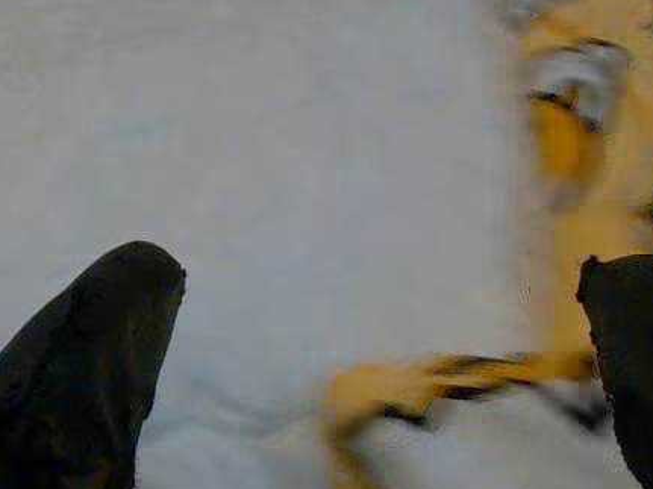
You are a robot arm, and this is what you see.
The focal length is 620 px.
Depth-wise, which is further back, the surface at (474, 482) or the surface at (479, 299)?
the surface at (479, 299)

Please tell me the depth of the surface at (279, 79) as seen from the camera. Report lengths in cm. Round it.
42 centimetres

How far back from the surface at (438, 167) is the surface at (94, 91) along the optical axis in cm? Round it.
7 centimetres

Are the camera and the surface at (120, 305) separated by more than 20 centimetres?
no

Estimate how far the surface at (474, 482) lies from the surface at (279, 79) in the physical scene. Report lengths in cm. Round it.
30 centimetres

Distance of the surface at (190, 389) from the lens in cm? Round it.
27 centimetres

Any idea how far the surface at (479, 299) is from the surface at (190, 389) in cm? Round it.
14 centimetres

